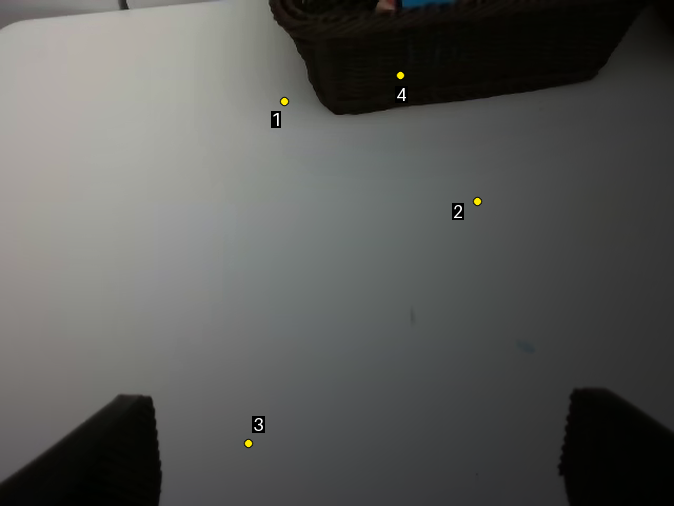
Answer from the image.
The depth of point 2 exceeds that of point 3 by 9 cm.
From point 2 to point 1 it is 18 cm.
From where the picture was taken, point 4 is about 47 cm away.
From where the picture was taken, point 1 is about 52 cm away.
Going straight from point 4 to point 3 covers 28 cm.
